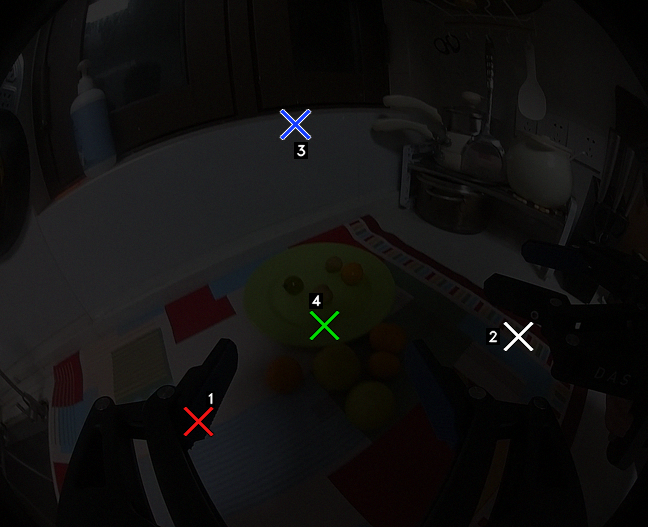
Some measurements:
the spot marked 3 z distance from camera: 364 millimeters
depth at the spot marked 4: 320 millimeters
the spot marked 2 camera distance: 268 millimeters
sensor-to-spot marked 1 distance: 66 millimeters
